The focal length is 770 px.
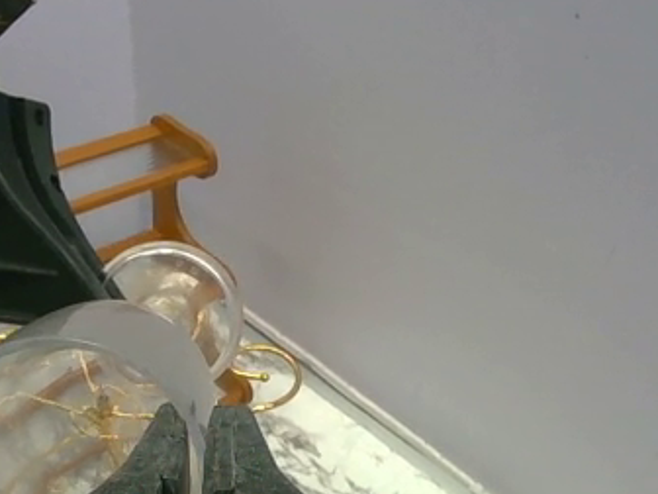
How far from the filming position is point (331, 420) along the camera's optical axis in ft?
3.00

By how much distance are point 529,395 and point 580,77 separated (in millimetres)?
312

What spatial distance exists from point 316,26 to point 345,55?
0.150 feet

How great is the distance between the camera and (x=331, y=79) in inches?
32.03

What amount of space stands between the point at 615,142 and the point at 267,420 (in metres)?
0.49

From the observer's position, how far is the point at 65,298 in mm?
329

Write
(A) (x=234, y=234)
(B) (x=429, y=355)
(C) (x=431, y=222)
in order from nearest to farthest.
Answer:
(C) (x=431, y=222)
(B) (x=429, y=355)
(A) (x=234, y=234)

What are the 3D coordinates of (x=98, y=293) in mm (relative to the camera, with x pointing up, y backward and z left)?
(-20, -328, 100)

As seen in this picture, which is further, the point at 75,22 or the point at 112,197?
the point at 75,22

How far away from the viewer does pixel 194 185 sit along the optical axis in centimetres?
104.6

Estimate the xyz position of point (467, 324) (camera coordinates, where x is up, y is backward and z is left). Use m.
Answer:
(-0.080, -0.806, -0.139)

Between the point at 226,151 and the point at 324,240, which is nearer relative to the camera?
the point at 324,240

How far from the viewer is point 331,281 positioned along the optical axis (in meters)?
0.93

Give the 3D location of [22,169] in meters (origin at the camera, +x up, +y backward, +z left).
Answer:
(0.036, -0.348, 0.142)

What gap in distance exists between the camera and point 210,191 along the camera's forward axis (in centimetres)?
102.7

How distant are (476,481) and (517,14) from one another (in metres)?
0.50

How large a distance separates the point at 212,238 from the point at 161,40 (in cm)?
26.5

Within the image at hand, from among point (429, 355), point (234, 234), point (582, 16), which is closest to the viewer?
point (582, 16)

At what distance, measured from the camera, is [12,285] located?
329 mm

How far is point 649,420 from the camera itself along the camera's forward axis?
27.61 inches

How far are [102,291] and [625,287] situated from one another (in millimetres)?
488

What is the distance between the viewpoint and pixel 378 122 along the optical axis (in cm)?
79.3
